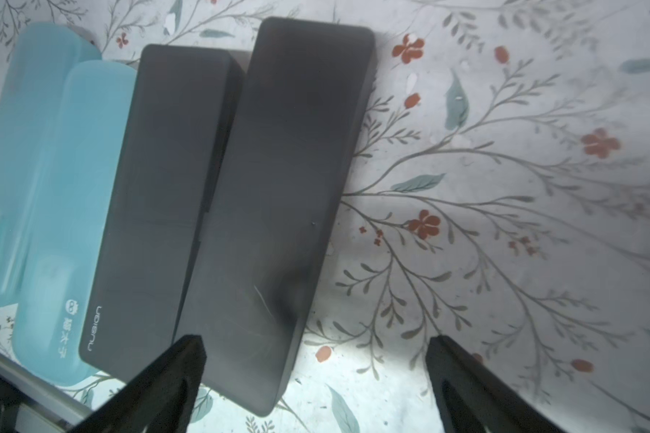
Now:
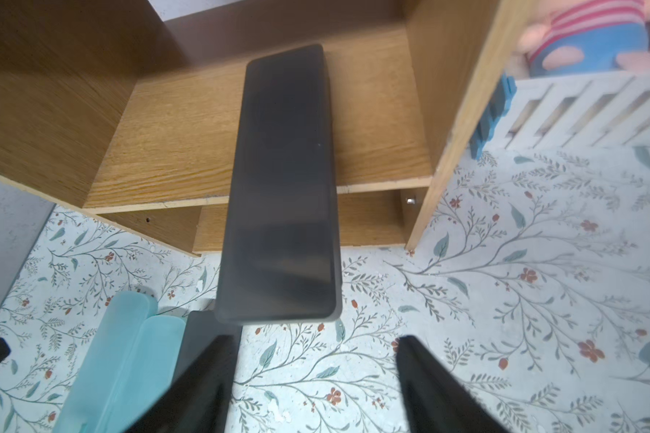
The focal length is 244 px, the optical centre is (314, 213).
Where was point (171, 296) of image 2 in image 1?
[122, 43]
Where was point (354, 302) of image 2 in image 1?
[502, 51]
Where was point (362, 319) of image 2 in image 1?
[516, 86]
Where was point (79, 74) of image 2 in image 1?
out of view
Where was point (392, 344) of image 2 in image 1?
[585, 139]
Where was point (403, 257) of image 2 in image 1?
out of view
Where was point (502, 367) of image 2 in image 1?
out of view
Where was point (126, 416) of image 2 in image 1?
[59, 211]
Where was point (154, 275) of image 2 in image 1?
[91, 7]
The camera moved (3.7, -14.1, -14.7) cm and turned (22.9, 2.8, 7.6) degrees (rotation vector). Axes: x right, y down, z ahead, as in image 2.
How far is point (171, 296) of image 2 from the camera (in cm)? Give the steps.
Same point in image 1: (122, 43)
Lens distortion: small, but non-square pixels can throw off triangulation
Depth by eye: about 37.4 cm
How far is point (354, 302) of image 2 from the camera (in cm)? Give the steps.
Same point in image 1: (502, 51)
Lens distortion: small, but non-square pixels can throw off triangulation
Depth by eye: about 30.9 cm
